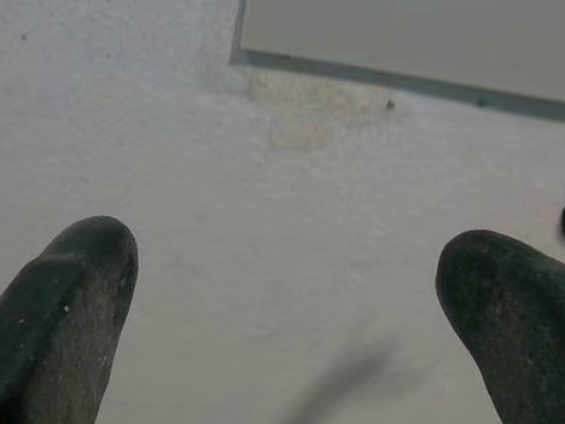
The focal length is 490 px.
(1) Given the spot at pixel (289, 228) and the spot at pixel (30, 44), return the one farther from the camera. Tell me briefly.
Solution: The spot at pixel (289, 228).
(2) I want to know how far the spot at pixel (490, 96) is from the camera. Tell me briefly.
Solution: 29.1 cm.
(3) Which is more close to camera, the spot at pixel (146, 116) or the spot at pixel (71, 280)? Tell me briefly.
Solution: The nearer one is the spot at pixel (71, 280).
